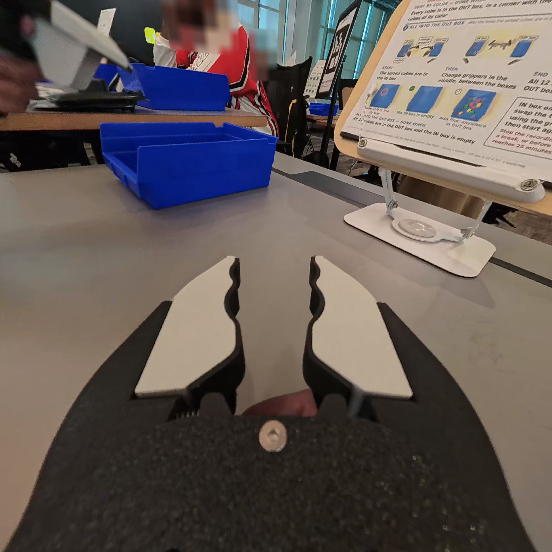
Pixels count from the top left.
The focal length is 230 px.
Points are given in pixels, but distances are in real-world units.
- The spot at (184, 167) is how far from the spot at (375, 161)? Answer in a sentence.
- The distance from the spot at (375, 161) to the spot at (184, 167) is 12.0 inches.
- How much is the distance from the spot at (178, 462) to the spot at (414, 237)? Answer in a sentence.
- The distance of the spot at (178, 462) from the spot at (414, 237) is about 17.4 inches.
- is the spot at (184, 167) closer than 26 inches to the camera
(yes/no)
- yes
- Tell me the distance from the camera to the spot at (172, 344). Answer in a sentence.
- The distance between the camera and the spot at (172, 344) comes out to 2.9 inches.
